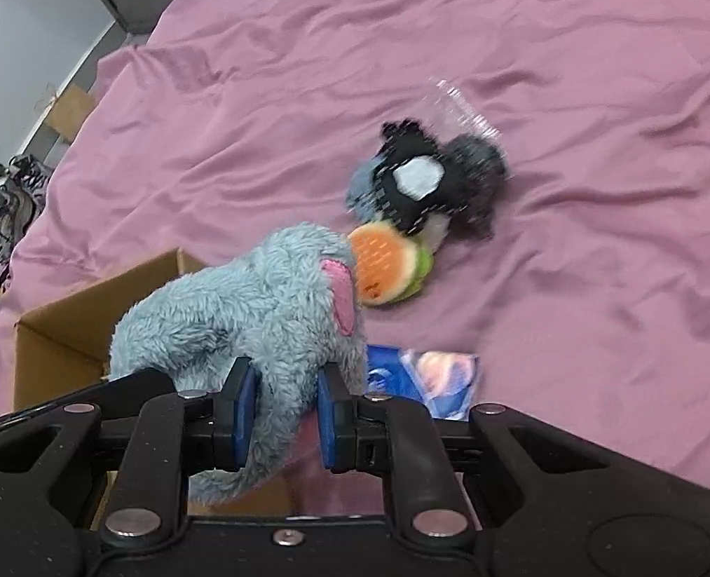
Measured from the camera, pixel (577, 233) is 0.302 meters away.
Along the camera's viewing axis, pixel (134, 504) is 0.059 meters out.
The distance separating pixel (340, 370) and pixel (134, 504) is roughly 0.083 meters.
